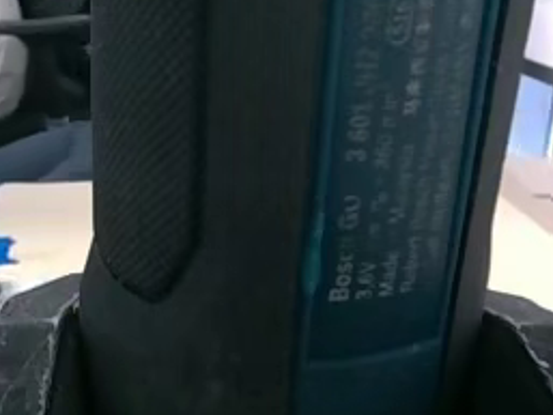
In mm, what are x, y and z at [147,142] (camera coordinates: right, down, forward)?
(-10, -5, 62)

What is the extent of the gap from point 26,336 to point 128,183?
0.062ft

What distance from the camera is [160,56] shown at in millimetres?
60

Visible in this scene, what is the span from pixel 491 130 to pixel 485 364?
0.079ft

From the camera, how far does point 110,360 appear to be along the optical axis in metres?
0.071

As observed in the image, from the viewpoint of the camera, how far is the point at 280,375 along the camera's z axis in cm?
6.5

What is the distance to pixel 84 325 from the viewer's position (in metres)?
0.075

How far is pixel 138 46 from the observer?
6.0cm

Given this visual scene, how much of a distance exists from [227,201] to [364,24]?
15 mm

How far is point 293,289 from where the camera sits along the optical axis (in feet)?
0.204

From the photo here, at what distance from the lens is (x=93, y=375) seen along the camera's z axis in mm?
74

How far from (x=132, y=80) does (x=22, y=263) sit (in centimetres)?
49.2

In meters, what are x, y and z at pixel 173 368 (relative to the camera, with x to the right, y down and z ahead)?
(-0.008, 0.013, 0.067)

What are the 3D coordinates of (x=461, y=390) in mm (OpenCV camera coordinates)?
(16, 16, 77)

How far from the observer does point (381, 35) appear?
58mm

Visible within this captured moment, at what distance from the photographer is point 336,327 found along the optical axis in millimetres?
65

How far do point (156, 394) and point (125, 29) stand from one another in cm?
2.9
